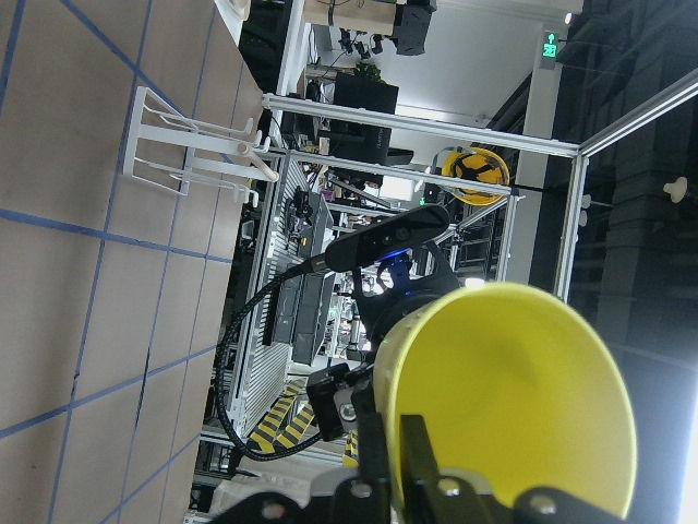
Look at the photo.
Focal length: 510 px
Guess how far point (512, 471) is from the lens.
0.197 metres.

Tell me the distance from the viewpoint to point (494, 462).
0.202 metres.

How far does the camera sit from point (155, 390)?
1.005 metres.

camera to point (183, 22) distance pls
0.845 metres.

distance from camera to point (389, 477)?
0.124 metres.

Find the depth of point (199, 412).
1.348 metres.

